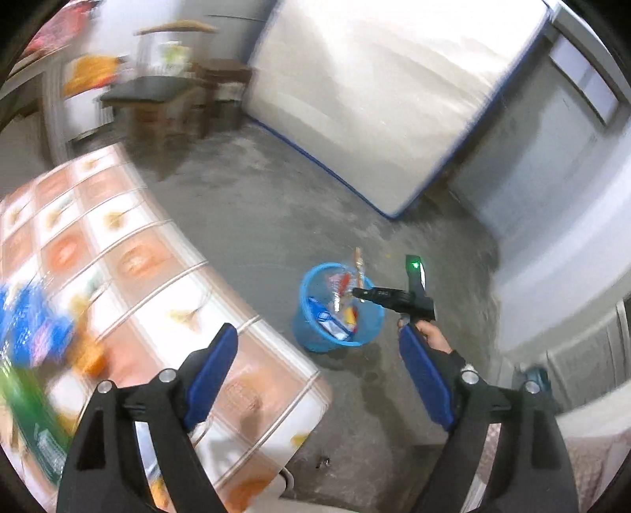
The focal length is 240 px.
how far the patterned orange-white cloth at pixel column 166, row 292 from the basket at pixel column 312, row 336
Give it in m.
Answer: 0.476 m
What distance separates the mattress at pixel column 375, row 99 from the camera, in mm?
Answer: 974 mm
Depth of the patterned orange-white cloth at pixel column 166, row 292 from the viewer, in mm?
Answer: 234 mm
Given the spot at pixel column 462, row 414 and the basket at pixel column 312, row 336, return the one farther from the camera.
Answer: the basket at pixel column 312, row 336
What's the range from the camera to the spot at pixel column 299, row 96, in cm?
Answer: 116.4 cm
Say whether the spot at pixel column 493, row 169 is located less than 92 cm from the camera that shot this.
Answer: no
